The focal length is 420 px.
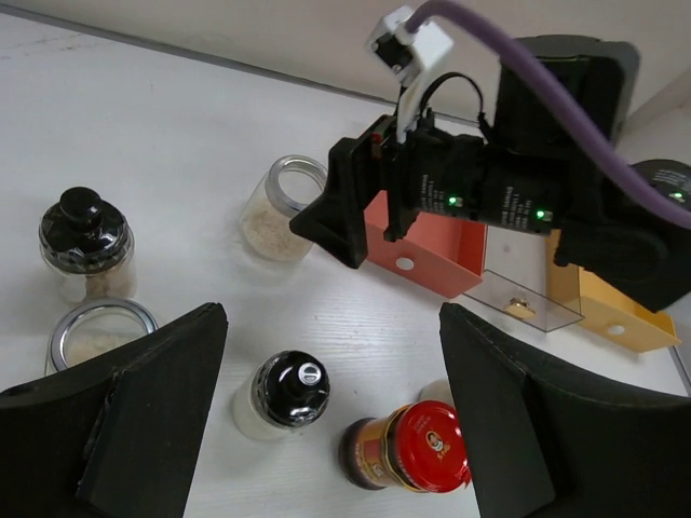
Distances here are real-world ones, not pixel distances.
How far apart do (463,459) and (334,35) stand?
1.792 feet

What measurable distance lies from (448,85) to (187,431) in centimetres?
70.4

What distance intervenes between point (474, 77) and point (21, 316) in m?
0.680

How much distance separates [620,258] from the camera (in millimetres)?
230

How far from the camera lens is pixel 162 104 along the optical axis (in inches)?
20.04

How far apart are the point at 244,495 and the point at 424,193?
299 mm

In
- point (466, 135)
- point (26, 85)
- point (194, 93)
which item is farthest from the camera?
point (194, 93)

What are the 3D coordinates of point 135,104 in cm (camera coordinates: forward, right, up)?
(49.5, -25.1, 19.1)

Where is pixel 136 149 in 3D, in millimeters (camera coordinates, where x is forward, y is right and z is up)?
(469, -237, 130)

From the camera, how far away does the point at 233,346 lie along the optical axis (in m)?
0.419

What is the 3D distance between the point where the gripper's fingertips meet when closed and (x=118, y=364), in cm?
7.5

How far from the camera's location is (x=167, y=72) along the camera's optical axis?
0.533m

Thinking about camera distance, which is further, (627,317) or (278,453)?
(627,317)

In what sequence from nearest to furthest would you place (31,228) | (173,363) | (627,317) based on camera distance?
(173,363) < (31,228) < (627,317)

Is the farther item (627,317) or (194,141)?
(627,317)

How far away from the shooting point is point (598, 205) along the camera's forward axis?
0.757 feet

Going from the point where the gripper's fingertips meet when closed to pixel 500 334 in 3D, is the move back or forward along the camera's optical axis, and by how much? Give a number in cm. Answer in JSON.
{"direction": "back", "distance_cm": 3.8}

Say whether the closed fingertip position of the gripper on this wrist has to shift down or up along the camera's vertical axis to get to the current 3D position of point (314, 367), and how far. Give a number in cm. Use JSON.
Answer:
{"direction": "down", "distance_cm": 5.9}

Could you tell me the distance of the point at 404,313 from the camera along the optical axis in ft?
1.693

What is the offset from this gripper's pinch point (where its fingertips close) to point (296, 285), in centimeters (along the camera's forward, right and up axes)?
(32.6, -5.2, -0.6)

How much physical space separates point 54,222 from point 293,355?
0.194 metres

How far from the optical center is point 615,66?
20.3 centimetres

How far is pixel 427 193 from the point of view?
0.298m

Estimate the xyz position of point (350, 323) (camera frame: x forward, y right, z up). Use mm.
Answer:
(482, 2, -66)

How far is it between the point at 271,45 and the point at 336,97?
116mm

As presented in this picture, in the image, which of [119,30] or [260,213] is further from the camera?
[119,30]

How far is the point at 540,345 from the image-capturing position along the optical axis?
22.64 inches
